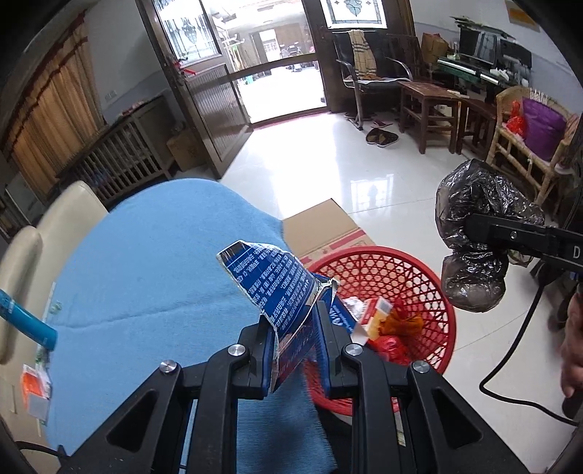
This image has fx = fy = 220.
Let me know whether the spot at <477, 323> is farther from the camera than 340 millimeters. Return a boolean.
True
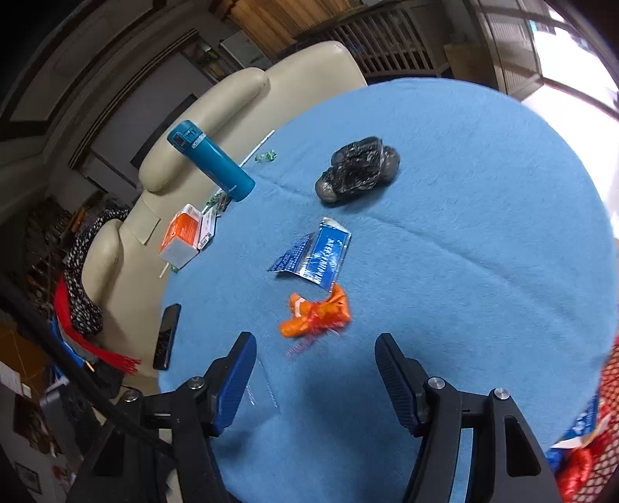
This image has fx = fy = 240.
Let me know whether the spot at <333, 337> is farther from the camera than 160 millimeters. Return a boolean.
True
